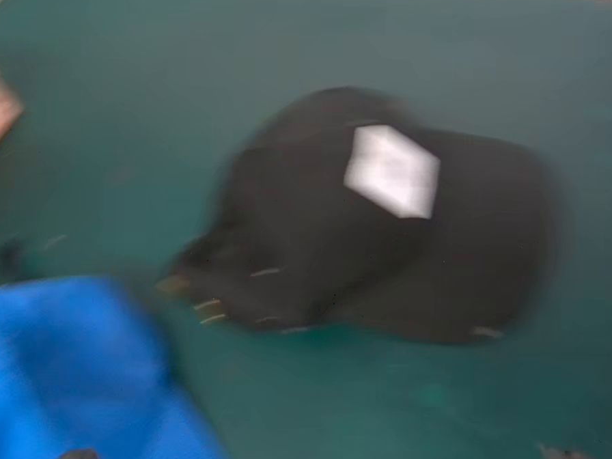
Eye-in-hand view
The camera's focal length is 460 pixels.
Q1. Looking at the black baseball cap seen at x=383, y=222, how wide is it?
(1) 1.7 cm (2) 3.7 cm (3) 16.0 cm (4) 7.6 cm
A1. 3

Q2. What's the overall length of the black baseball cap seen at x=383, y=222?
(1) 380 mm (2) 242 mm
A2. 2

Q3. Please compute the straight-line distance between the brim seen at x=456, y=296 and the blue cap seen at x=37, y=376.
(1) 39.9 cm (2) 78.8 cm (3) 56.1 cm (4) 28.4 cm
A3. 4

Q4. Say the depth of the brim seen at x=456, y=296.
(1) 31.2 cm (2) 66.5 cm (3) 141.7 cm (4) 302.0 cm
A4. 1

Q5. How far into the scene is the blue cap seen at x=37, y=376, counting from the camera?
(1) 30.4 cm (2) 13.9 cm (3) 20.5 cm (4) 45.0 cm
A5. 1

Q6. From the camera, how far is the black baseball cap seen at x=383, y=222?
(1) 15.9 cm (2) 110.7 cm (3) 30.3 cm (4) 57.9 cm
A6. 3

